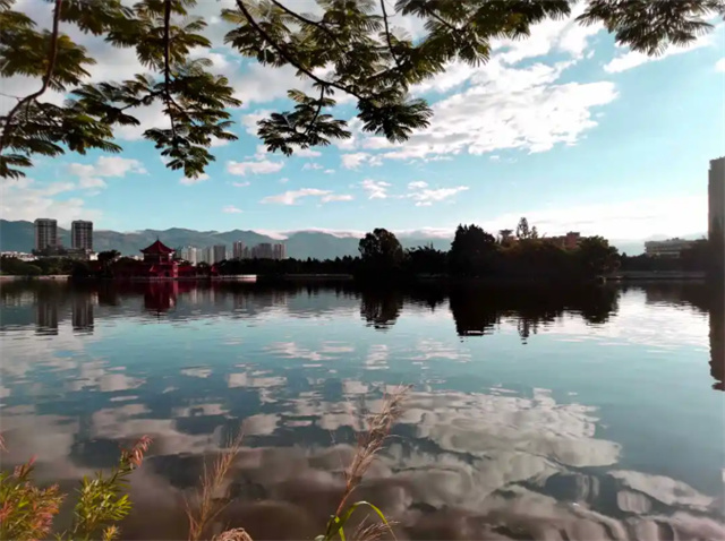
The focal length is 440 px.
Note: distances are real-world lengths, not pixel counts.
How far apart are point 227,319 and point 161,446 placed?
17.4 meters

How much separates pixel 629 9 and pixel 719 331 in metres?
19.4

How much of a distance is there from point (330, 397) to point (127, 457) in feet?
23.1

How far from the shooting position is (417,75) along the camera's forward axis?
504 centimetres

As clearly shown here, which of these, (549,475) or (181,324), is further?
(181,324)

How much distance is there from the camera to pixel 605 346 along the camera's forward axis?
600 inches

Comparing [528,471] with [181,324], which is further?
[181,324]

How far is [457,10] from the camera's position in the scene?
4332 mm

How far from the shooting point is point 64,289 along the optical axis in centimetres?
5722

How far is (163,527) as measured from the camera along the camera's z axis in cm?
463

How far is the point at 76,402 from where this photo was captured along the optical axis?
899 centimetres

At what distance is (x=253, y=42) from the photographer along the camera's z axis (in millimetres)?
5152

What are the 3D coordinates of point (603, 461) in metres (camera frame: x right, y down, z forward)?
(3.38, 2.68, 6.16)

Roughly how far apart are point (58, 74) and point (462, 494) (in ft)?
20.2

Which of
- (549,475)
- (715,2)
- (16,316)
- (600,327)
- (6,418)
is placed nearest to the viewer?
(715,2)

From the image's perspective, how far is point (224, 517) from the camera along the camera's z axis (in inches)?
189

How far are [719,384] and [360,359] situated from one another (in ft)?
29.5

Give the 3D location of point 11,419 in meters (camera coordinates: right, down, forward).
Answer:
(-6.43, 2.73, 8.04)

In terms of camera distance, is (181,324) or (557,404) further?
(181,324)

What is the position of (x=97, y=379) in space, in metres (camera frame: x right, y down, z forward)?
(-6.59, 2.72, 10.91)

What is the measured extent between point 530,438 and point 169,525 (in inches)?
207

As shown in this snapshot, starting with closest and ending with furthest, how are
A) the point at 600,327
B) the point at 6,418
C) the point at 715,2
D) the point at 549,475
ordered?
the point at 715,2 < the point at 549,475 < the point at 6,418 < the point at 600,327

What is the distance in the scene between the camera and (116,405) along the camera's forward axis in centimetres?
876
